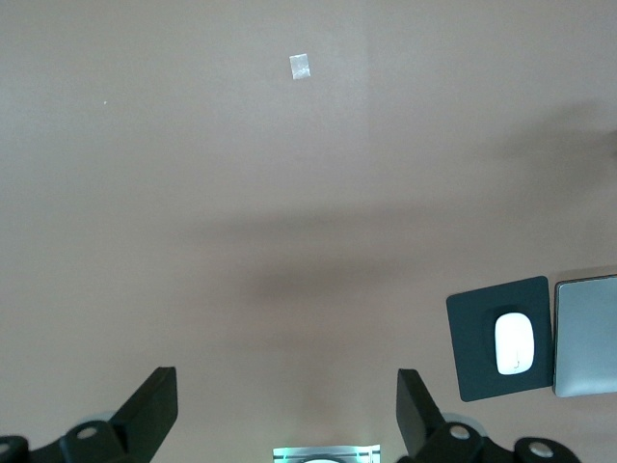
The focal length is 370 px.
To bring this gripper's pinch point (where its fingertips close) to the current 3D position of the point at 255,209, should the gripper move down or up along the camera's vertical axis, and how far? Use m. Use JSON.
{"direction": "up", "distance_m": 0.101}

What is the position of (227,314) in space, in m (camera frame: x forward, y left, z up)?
(0.609, 0.138, -0.129)

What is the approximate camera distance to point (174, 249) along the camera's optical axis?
1.907ft

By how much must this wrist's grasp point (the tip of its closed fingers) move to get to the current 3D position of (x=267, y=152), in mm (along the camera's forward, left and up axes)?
(377, 53, 182)

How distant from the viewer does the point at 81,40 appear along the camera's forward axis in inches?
19.88

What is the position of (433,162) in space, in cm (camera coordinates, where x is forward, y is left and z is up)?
(54.2, -17.7, 10.6)

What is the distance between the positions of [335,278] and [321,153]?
0.193 metres

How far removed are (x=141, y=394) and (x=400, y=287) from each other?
509mm

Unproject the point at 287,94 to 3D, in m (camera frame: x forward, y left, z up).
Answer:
(0.520, 0.033, 0.198)

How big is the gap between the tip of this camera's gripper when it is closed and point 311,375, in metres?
0.505

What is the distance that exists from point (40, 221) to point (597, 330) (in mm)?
899

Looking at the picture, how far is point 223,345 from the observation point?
2.047ft

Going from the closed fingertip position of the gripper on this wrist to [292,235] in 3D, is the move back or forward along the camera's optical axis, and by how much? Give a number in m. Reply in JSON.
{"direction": "forward", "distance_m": 0.409}

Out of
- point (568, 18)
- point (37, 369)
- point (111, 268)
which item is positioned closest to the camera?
point (568, 18)

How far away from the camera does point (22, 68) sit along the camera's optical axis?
1.693ft

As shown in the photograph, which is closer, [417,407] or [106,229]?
[417,407]

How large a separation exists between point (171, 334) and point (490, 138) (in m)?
0.583

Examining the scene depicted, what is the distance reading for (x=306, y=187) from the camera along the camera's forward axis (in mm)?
554

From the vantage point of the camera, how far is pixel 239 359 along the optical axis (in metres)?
0.630

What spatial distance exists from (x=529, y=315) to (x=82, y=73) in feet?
2.512

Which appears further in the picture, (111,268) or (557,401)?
(557,401)

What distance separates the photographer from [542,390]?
2.091ft

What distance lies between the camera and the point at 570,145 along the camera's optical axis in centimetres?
53.2

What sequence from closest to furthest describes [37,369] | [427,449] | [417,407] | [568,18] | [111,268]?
1. [427,449]
2. [417,407]
3. [568,18]
4. [111,268]
5. [37,369]

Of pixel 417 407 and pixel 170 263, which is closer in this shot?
pixel 417 407

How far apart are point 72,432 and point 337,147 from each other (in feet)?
1.584

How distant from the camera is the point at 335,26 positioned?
497 mm
